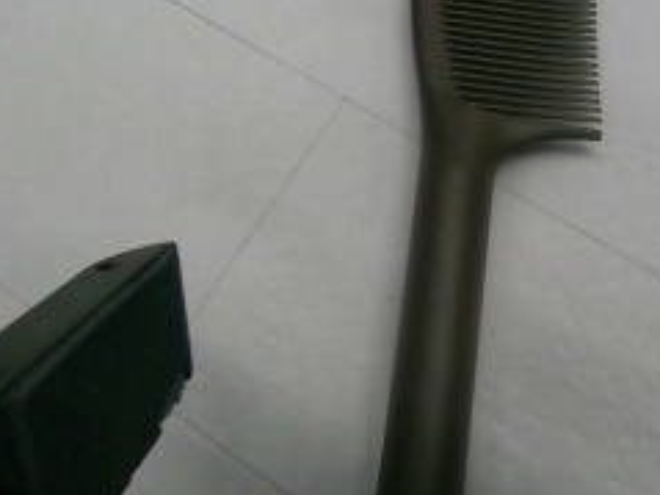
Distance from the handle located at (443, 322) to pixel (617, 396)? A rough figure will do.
About 0.05 m.
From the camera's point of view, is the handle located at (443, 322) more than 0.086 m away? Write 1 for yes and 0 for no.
1
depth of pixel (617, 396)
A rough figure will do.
About 0.14 m.
